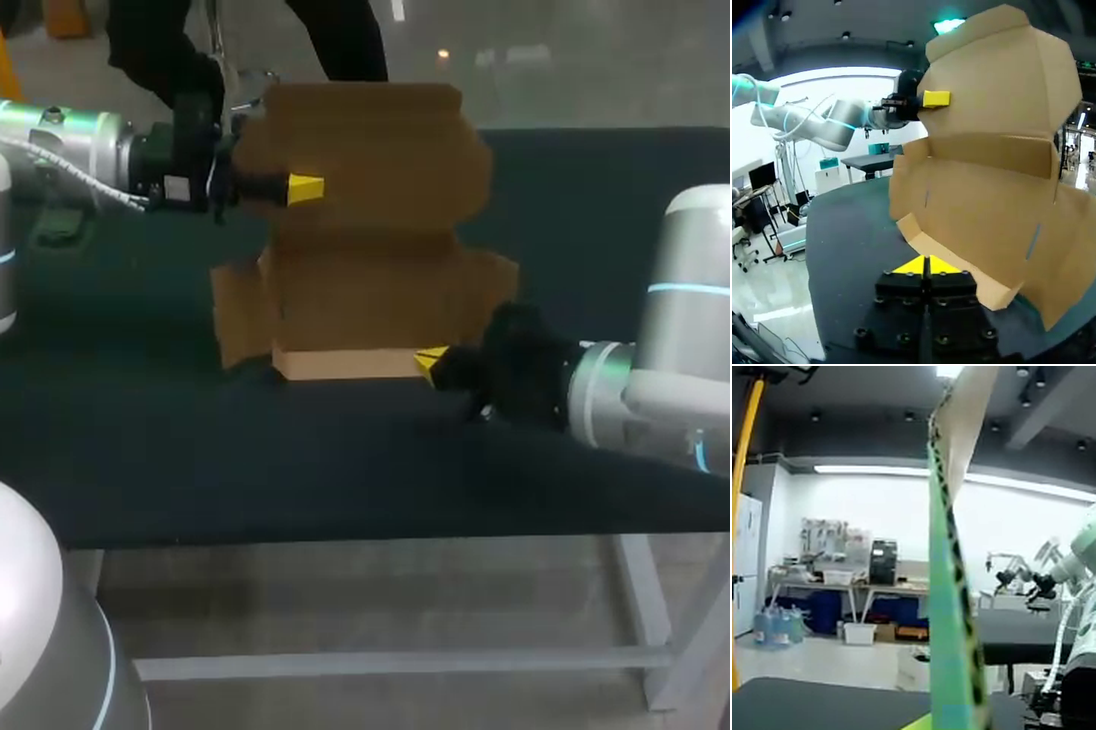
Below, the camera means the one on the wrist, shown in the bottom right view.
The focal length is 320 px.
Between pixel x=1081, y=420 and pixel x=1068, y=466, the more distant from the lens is pixel x=1068, y=466.
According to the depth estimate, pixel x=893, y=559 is 4.43m from the camera.
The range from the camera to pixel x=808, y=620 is 4.35m.
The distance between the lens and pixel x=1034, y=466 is 4.60m.
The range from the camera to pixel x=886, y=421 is 4.75m.
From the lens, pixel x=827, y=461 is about 4.91m away.
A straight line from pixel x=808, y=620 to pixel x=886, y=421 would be 3.25m long.
